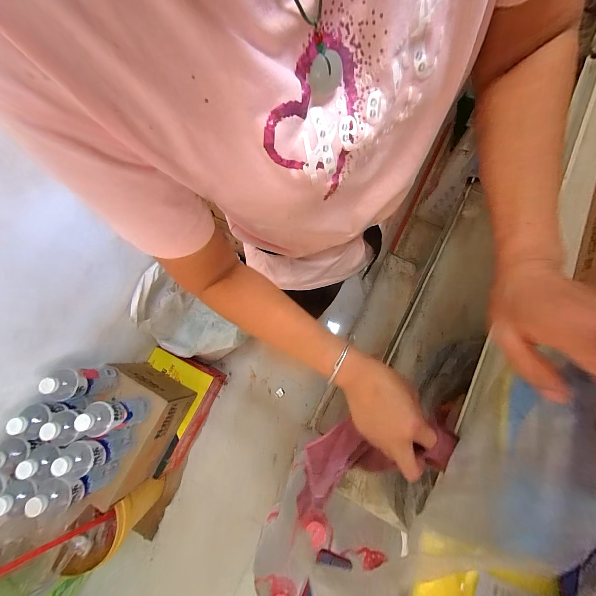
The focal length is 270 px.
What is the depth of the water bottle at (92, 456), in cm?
73.2
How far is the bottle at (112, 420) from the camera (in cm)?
76.9
